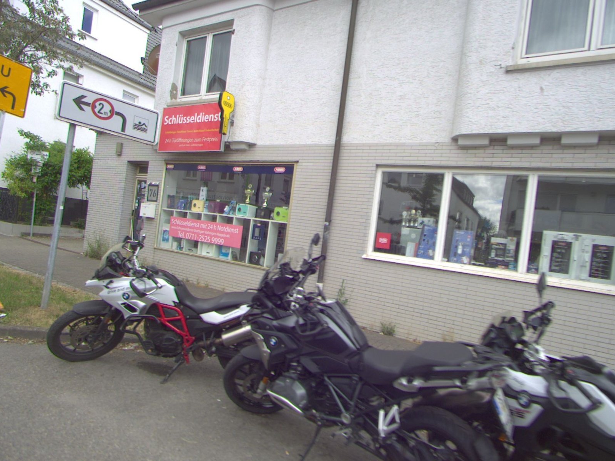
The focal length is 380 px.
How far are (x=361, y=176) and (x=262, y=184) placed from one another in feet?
21.0

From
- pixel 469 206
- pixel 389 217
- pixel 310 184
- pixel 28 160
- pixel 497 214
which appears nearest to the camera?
pixel 310 184

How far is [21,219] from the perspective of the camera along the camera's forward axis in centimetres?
1534

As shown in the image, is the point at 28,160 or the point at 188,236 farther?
the point at 28,160

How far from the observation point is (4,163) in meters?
15.1

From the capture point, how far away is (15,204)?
49.7 ft

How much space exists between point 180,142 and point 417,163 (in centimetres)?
536

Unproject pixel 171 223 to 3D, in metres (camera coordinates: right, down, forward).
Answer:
(-3.20, -0.16, 9.11)

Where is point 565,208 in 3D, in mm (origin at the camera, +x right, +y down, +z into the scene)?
(5324, -429, 7597)

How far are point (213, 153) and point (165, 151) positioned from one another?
1299 mm

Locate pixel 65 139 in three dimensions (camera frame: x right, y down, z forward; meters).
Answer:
(-10.14, -3.66, 16.51)

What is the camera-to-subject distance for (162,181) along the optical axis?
933cm

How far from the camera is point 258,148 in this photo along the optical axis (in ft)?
25.5

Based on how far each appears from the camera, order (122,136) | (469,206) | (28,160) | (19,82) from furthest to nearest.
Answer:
(28,160) → (469,206) → (122,136) → (19,82)

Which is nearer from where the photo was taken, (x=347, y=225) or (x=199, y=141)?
(x=347, y=225)

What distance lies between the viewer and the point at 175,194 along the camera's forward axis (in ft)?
31.7

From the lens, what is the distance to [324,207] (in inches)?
271

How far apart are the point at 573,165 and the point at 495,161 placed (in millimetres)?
949

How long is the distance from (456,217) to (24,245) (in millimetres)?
12489

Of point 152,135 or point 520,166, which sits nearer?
point 520,166

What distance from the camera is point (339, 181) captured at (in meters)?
6.70

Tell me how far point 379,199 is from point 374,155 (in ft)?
2.33

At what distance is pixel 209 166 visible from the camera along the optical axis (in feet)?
28.0
